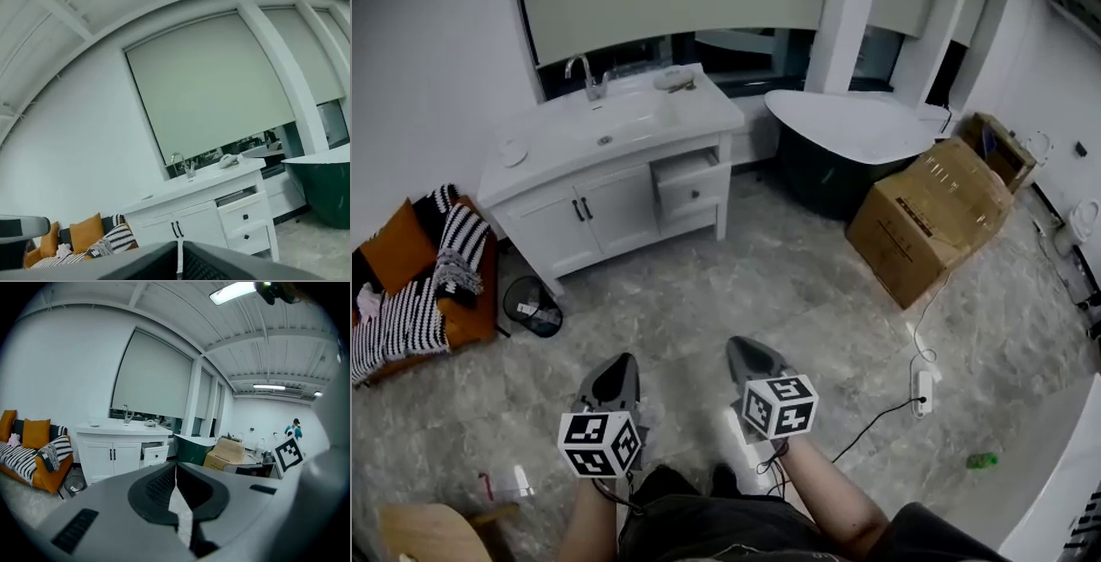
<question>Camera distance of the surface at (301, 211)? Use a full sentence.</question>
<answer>The surface at (301, 211) is at a depth of 108 cm.</answer>
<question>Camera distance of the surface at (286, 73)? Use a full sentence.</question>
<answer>The surface at (286, 73) is at a depth of 131 cm.</answer>
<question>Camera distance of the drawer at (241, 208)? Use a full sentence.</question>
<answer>The drawer at (241, 208) is at a depth of 70 cm.</answer>
